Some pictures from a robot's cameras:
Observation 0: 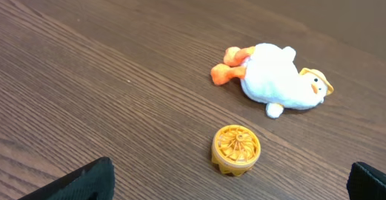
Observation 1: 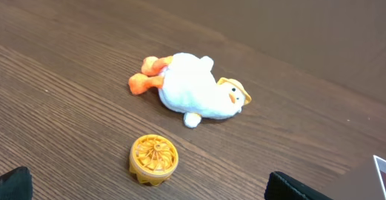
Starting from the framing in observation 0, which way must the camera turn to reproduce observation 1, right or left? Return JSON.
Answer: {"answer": "right"}
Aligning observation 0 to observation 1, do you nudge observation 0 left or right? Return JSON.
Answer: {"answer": "left"}
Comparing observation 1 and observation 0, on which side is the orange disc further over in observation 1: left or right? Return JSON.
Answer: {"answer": "left"}
